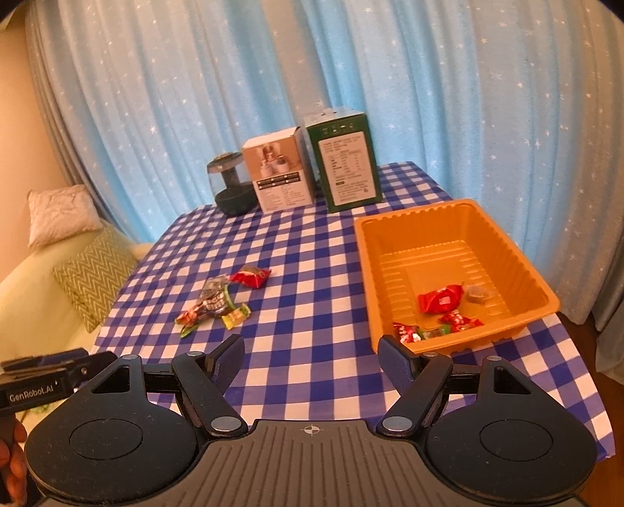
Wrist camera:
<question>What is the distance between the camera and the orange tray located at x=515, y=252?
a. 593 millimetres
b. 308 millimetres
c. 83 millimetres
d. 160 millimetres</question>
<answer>b</answer>
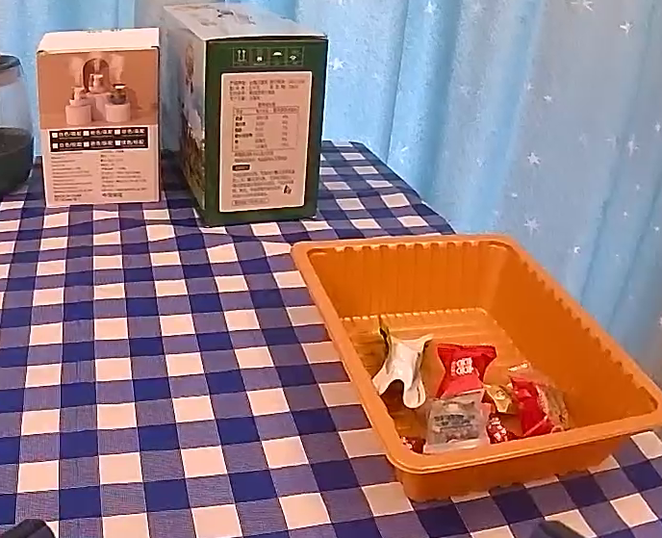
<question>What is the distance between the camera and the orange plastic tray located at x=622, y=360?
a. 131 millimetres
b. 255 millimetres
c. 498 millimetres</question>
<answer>c</answer>
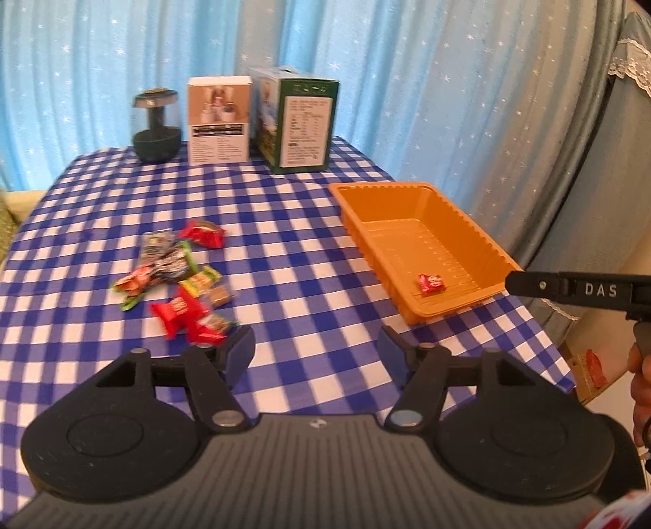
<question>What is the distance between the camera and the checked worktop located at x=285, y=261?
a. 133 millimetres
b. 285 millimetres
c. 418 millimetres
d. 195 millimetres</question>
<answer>c</answer>
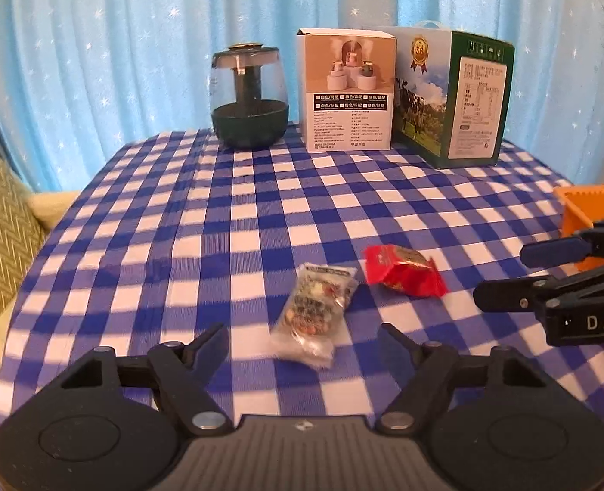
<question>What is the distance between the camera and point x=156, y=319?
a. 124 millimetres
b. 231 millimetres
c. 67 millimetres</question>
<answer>b</answer>
